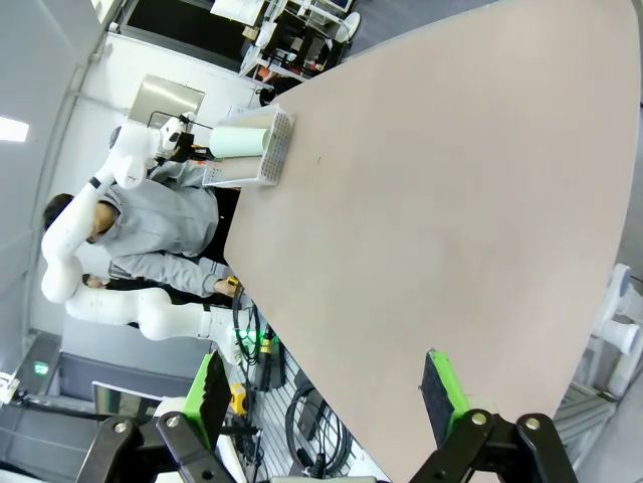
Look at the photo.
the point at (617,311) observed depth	31 cm.
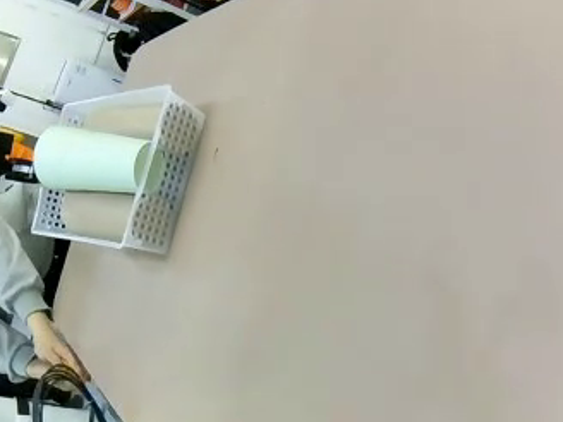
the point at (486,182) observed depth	39 cm.
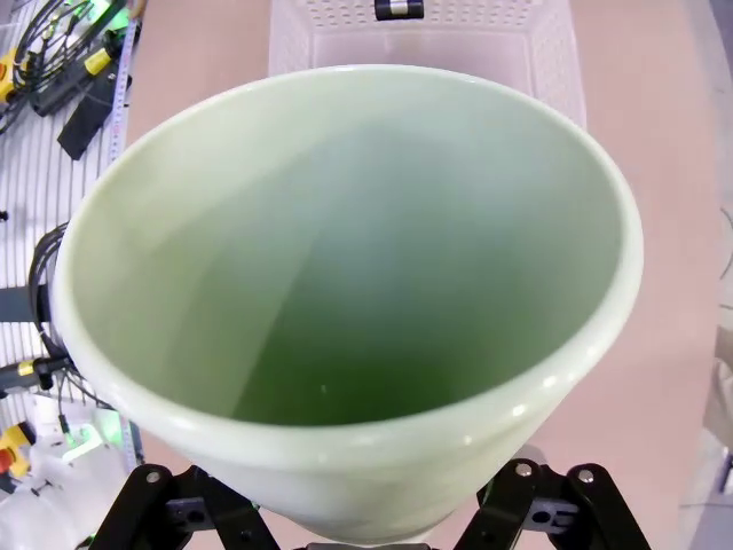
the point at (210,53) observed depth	33 cm.
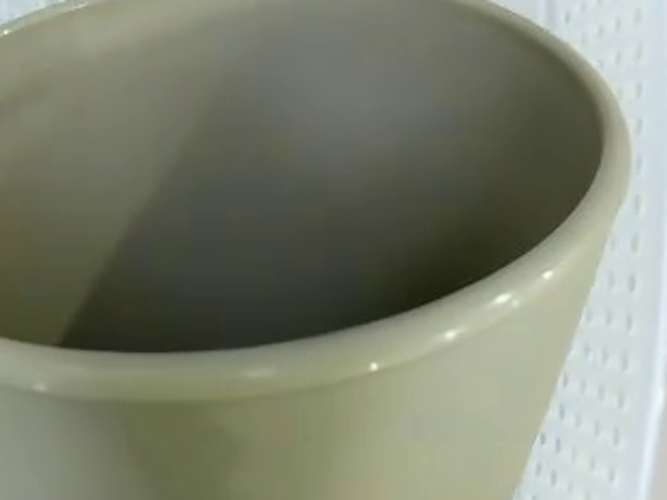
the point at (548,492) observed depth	27 cm.
